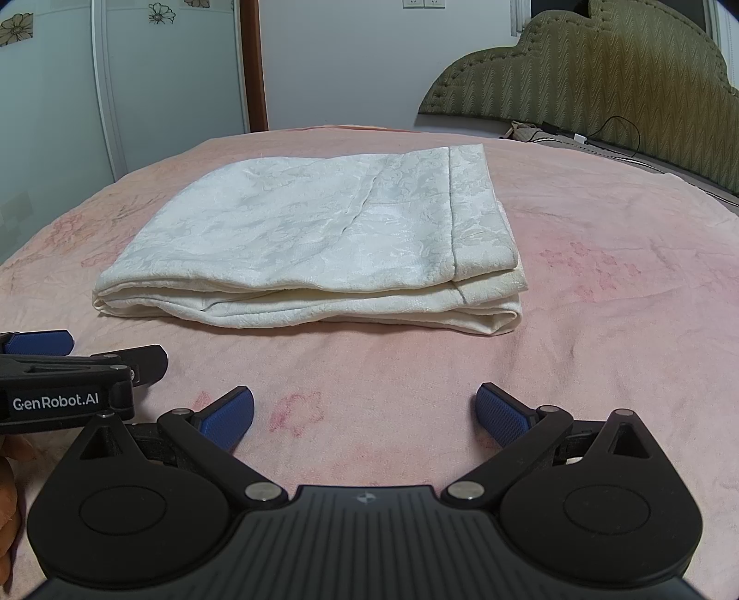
Operator: depth from camera for the point at (332,102)
A: 24 inches
B: 11 inches
C: 52 inches
Robot: C
Operator: depth from camera for the point at (106,453)
A: 6 inches
B: 4 inches
C: 3 inches
Robot: C
Operator: depth from camera for the point at (197,181)
A: 24 inches
B: 11 inches
Robot: B
Operator: depth from camera for the point at (626,187)
A: 8 inches
B: 5 inches
C: 16 inches
D: 11 inches
Robot: C
Operator: depth from camera for the point at (251,459)
A: 5 inches
B: 9 inches
Robot: A
Operator: depth from camera for the point at (532,125)
A: 81 inches
B: 154 inches
C: 43 inches
D: 23 inches
Robot: C
